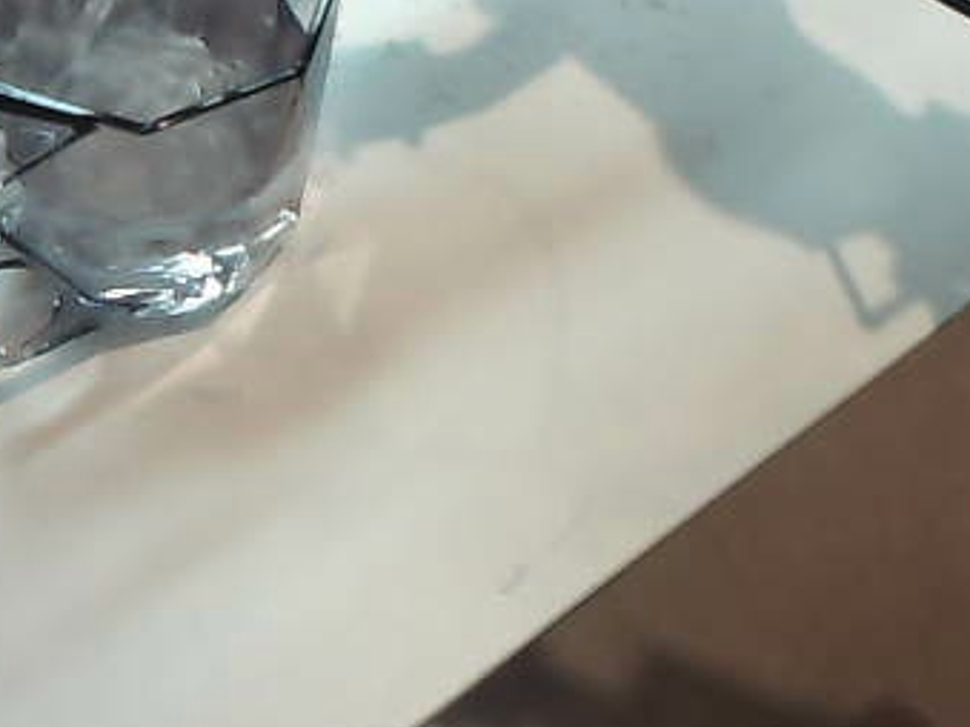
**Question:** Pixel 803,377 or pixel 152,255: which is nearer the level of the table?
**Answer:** Pixel 803,377

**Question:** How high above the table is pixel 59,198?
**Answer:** 0.067 meters

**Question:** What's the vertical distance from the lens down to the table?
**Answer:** 0.301 meters

